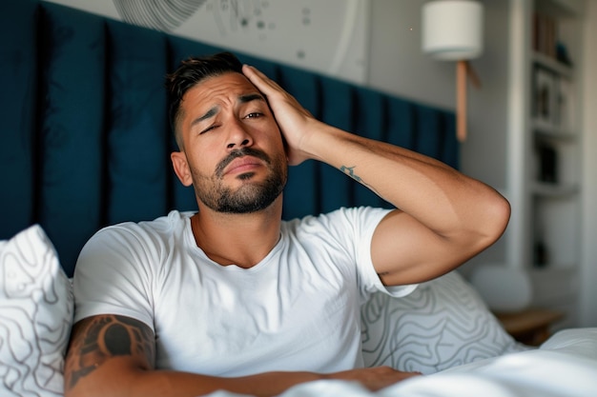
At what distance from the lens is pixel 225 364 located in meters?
0.93

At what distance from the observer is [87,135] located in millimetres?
1139

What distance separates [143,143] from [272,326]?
500 millimetres

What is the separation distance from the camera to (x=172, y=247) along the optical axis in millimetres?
1000

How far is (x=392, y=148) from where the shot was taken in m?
1.14

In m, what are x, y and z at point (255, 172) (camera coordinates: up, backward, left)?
(0.05, -1.08, 0.08)

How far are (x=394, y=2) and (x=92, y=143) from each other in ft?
4.68

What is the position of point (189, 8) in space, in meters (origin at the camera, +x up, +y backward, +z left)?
(0.48, -1.47, 0.28)

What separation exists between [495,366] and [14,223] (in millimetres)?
817

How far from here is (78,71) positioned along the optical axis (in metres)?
1.14

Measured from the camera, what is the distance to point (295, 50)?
5.68 ft

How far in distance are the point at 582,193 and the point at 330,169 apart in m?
2.32

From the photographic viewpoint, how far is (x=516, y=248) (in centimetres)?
269

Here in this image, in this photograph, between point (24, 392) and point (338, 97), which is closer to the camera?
point (24, 392)

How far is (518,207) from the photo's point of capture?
270 centimetres

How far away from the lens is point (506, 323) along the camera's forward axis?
2.14 metres

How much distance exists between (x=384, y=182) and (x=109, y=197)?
1.81ft

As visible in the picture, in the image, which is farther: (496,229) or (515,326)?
(515,326)

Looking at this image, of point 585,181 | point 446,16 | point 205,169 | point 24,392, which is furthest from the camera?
point 585,181

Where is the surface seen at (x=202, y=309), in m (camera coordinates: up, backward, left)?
(-0.18, -0.95, 0.16)

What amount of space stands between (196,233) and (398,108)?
1.10 m

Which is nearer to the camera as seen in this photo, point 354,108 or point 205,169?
point 205,169

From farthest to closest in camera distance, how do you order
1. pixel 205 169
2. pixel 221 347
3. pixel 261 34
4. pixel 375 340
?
pixel 261 34, pixel 375 340, pixel 205 169, pixel 221 347
